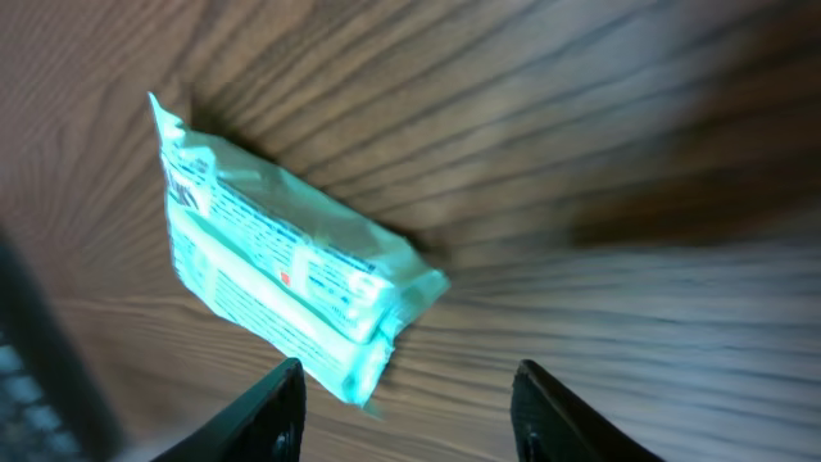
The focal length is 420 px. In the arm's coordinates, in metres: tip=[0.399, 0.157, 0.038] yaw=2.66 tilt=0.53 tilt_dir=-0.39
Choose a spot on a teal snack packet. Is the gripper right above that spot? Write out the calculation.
Teal snack packet: at (298, 270)
Going straight down, the gripper lands at: (480, 283)
Gap right in the picture ≈ -0.052 m
Gap up in the picture ≈ 0.001 m
Picture right, in the arm's axes = (cos(yaw), sin(yaw)) = (cos(2.66), sin(2.66)) = (-0.886, 0.463)
Picture up, in the arm's axes = (-sin(yaw), cos(yaw)) = (-0.463, -0.886)
Move = gap right × picture right + gap up × picture up = -0.052 × (-0.886, 0.463) + 0.001 × (-0.463, -0.886) = (0.046, -0.025) m
New position = tip + move = (0.399, 0.157) + (0.046, -0.025) = (0.445, 0.132) m
Distance to move = √(0.046² + (-0.025)²) = 0.052 m
Lined up (within 0.02 m)? 0.052 ≥ 0.02, so no
